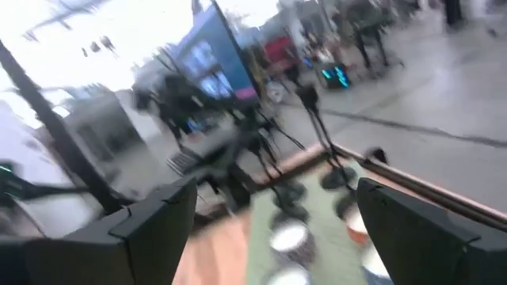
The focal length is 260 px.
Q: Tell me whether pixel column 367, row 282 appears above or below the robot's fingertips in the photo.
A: Below.
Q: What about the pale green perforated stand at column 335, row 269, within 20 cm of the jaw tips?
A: No.
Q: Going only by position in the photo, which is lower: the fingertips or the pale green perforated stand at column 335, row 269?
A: The pale green perforated stand at column 335, row 269.
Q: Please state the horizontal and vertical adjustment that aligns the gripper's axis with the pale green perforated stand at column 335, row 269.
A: Right 8.9 cm / down 19.8 cm.
